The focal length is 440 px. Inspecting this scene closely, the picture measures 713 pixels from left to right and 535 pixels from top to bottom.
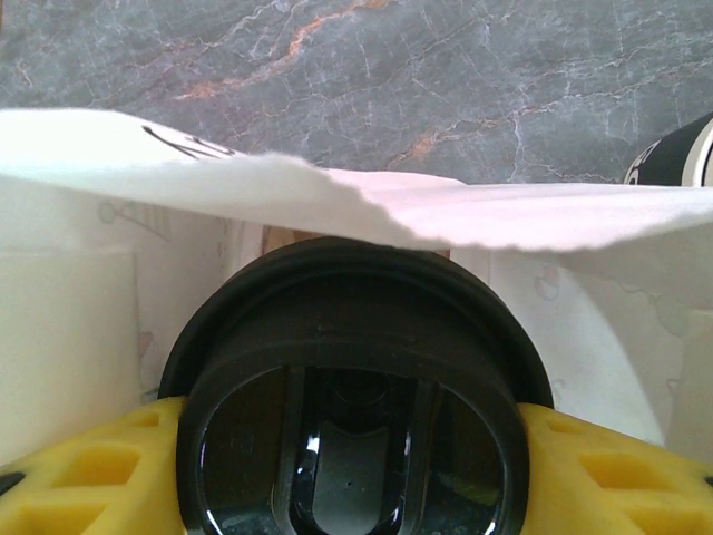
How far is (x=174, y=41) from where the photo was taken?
1.034 feet

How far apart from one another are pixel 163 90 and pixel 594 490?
1.166 ft

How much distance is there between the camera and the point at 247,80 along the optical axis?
309 millimetres

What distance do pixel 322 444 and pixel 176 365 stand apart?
35mm

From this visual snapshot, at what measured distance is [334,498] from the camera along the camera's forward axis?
3.34 inches

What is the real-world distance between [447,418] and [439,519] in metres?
0.021

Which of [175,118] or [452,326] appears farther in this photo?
[175,118]

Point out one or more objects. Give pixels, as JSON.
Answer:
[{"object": "takeout coffee", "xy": [351, 368]}]

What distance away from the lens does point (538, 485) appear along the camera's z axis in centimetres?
7.9

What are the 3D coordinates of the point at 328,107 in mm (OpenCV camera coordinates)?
(-23, -108, 301)

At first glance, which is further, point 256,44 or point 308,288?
point 256,44

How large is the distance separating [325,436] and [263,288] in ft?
0.104

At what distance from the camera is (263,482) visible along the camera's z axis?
82 millimetres

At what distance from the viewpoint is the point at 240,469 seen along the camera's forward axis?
80 mm

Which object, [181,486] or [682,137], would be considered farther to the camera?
[682,137]

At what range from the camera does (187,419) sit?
0.075m

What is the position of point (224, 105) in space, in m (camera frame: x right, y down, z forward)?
(-0.099, -0.115, 0.315)

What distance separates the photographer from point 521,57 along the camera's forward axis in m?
0.274
